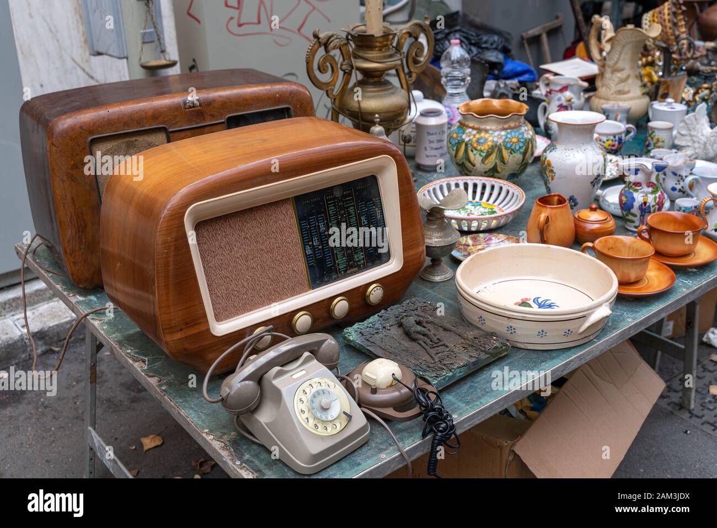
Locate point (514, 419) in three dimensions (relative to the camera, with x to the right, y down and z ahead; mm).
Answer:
(388, 384, 1682)

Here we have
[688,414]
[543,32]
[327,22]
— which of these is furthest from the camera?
[543,32]

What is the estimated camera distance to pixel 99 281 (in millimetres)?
1503

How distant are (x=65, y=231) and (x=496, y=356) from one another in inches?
35.8

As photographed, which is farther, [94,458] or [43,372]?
[43,372]

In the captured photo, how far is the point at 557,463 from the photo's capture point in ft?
5.09

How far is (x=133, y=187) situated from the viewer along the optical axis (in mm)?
1191

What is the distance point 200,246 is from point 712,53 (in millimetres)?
2488

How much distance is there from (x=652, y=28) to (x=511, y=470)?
163 centimetres

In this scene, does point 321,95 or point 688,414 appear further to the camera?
point 321,95

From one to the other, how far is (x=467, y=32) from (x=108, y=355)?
283cm

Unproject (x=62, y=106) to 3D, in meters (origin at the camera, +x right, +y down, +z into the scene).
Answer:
(-0.62, -0.33, 1.42)

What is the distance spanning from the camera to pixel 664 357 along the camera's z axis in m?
2.60

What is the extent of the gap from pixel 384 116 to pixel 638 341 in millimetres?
1215

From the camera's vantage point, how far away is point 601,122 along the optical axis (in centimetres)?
175

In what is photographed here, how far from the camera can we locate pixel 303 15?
3.00 meters

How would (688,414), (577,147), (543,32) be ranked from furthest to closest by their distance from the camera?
(543,32)
(688,414)
(577,147)

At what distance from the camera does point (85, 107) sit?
140 centimetres

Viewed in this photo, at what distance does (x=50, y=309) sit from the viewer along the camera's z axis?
288 cm

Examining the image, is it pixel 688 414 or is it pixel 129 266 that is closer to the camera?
pixel 129 266

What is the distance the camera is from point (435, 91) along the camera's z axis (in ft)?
8.95

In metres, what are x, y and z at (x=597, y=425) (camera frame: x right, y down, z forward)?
(0.59, 0.40, 1.67)

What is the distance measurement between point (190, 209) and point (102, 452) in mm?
949
